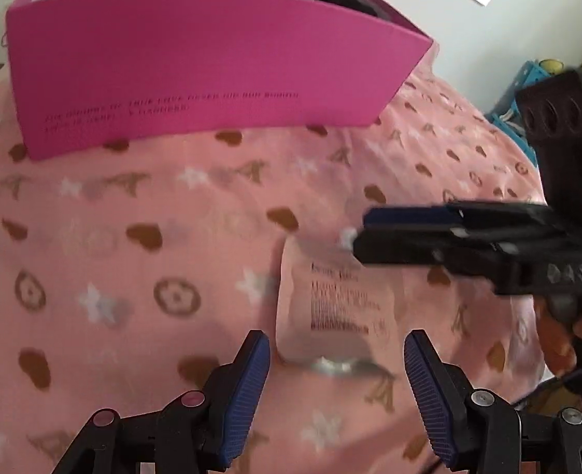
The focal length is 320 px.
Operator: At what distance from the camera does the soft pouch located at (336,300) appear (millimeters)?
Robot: 147
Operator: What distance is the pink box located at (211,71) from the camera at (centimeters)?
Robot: 17.1
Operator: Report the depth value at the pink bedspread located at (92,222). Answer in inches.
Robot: 5.8
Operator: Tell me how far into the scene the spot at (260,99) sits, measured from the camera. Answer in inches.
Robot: 8.2
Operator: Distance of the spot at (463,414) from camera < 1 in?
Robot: No
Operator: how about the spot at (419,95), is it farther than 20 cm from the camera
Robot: Yes
